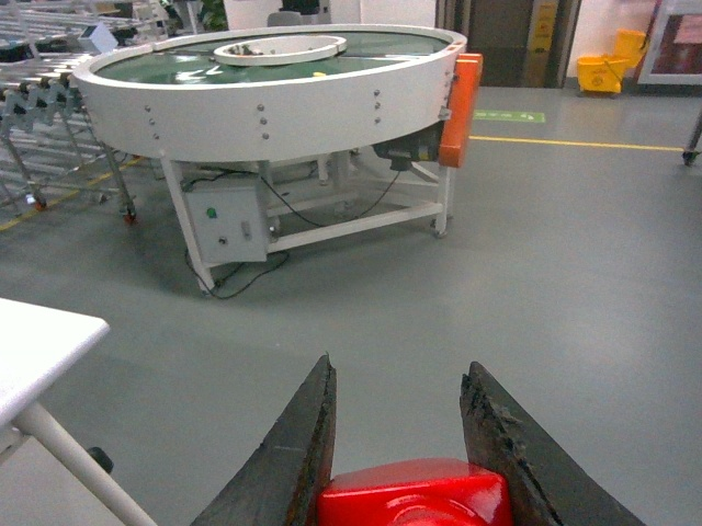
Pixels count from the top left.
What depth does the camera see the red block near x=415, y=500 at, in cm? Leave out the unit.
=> 7
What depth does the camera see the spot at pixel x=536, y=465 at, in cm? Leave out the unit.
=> 7
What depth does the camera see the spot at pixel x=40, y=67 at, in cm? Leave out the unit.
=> 217
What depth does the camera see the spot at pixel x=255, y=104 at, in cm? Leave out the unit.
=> 135
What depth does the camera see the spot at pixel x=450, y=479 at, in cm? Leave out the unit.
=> 7
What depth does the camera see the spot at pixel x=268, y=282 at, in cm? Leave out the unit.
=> 192
